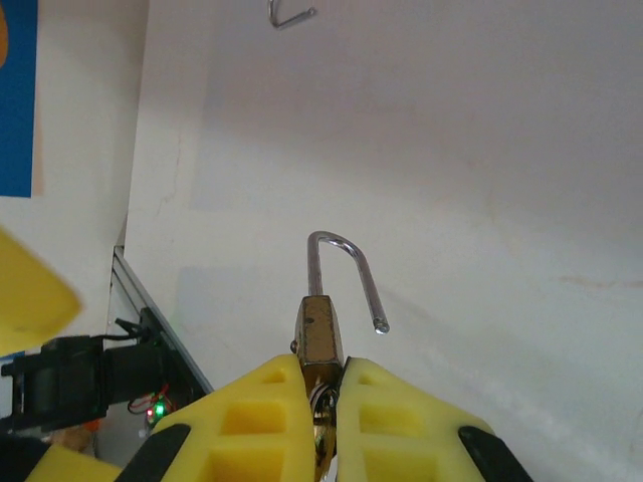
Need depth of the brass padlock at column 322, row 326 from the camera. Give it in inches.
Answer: 3.7in
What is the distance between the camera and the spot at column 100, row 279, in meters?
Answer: 0.696m
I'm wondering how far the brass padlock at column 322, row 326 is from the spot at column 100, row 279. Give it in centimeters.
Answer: 71.8cm
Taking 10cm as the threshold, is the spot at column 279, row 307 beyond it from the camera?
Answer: yes
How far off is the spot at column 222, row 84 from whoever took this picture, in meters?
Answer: 0.376m
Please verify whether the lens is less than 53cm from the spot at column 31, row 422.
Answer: yes
